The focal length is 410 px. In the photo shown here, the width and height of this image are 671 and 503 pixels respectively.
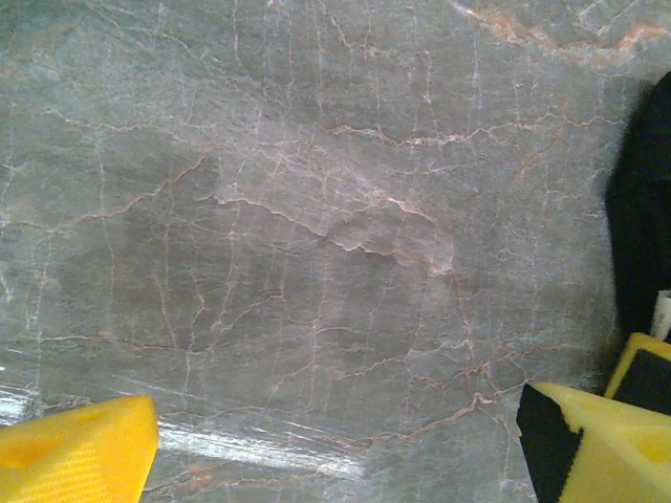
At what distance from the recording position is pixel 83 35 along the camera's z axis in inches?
4.60

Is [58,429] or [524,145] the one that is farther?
[524,145]

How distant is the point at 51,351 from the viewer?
0.412 ft

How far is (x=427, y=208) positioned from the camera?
6.53 inches

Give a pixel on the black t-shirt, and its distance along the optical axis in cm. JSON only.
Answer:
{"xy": [642, 231], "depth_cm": 20.3}

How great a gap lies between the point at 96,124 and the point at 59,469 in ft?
0.316

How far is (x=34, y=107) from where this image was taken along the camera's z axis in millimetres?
115

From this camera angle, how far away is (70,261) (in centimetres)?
12.4

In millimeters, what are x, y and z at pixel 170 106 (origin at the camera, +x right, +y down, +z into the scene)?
(-50, -45, 127)

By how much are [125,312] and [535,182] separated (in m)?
0.174

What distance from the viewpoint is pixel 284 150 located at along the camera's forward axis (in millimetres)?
142

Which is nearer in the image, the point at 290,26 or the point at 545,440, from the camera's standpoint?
the point at 545,440

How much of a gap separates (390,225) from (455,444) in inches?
4.30

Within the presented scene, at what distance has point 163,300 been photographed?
135 millimetres

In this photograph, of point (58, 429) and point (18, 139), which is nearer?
point (58, 429)

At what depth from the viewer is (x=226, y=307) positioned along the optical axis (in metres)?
0.143

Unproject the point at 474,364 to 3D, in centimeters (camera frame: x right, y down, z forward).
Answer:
(6.5, 5.1, 18.7)

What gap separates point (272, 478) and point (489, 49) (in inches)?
7.51
